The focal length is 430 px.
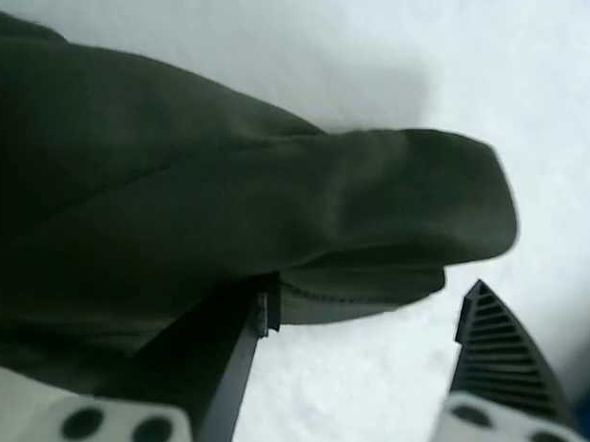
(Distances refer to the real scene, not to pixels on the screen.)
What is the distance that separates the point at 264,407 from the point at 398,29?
0.123 metres

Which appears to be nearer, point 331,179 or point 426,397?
point 331,179

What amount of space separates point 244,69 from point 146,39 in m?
0.024

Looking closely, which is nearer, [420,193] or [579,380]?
[420,193]

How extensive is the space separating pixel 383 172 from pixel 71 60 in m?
0.078

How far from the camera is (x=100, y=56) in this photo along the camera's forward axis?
103mm

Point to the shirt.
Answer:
[273, 212]

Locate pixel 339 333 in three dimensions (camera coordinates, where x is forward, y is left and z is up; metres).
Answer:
(0.134, -0.014, -0.035)

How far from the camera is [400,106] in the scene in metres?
0.108

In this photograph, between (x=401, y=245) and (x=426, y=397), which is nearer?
(x=401, y=245)

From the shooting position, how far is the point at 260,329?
0.400 feet

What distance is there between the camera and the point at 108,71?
103 millimetres

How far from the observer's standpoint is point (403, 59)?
104mm

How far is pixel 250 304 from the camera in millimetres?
113

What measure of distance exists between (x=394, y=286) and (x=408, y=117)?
0.155 feet

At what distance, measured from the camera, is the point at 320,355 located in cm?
13.8

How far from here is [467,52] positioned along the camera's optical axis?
102mm

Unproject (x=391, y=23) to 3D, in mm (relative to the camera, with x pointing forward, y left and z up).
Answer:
(101, -23, 46)
